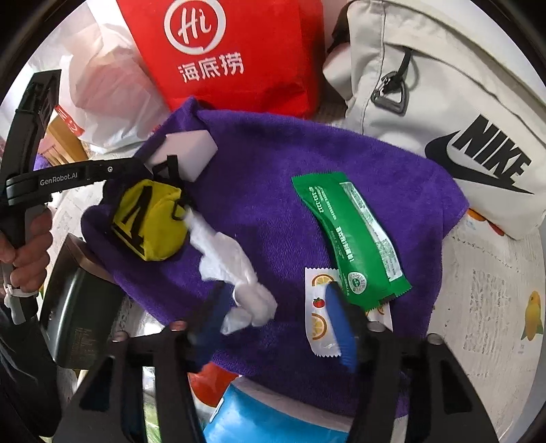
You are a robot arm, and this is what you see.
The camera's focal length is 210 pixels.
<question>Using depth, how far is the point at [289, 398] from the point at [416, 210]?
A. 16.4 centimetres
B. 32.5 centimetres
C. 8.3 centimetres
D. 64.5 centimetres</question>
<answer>A. 16.4 centimetres</answer>
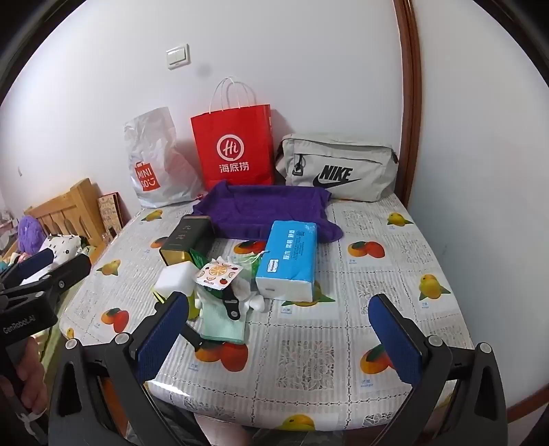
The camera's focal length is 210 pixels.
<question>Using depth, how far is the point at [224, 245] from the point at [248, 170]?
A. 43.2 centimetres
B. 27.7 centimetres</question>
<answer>B. 27.7 centimetres</answer>
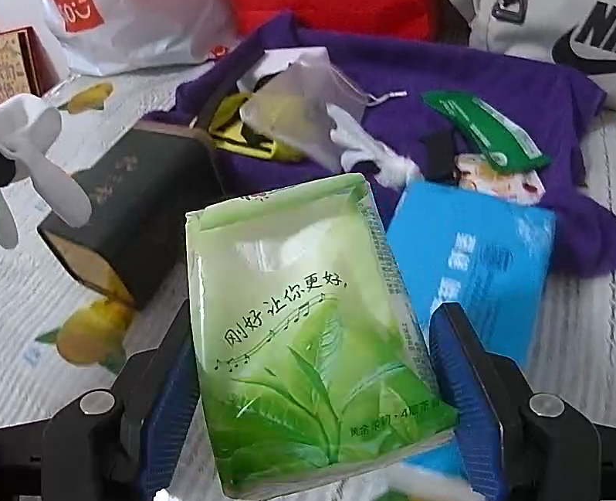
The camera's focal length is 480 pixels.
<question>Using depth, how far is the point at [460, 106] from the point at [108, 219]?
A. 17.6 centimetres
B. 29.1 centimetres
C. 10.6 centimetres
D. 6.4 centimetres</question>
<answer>B. 29.1 centimetres</answer>
